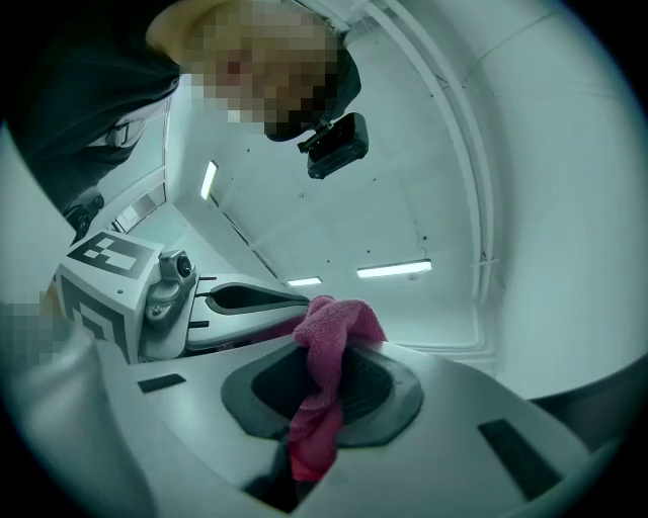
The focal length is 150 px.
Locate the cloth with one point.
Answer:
(325,384)

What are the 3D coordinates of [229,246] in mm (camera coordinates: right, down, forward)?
(-2698, -366, 3948)

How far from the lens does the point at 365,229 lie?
248.8 cm

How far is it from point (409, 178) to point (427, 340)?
2915mm

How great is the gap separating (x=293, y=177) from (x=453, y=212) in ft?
8.133

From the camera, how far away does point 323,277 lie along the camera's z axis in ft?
13.040

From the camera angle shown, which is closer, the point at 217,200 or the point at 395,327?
the point at 395,327

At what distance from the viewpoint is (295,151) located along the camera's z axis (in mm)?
2047

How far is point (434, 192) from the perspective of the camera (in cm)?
162.8

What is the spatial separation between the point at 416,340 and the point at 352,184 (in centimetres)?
315.8

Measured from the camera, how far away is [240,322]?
10.6cm

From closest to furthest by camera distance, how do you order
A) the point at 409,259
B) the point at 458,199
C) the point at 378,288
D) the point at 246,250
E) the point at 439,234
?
the point at 458,199 → the point at 439,234 → the point at 409,259 → the point at 378,288 → the point at 246,250

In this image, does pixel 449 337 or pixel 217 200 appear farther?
pixel 217 200

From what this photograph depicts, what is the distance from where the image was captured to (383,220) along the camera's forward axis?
2.235 meters

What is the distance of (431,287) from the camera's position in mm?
2538

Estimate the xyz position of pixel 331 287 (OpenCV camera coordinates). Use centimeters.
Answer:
(19.9, 78.0, 411.4)

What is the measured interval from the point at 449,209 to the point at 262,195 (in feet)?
10.704

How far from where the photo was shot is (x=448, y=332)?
88.01 inches
